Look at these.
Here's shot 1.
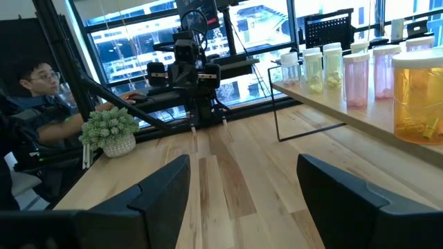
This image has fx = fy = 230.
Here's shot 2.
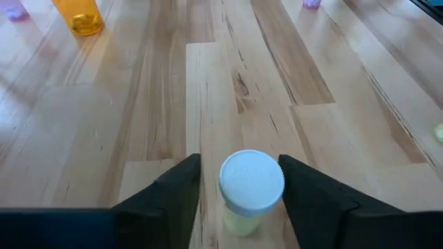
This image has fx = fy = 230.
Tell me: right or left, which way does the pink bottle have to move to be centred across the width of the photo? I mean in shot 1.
Left
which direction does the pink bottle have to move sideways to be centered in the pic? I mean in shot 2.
Right
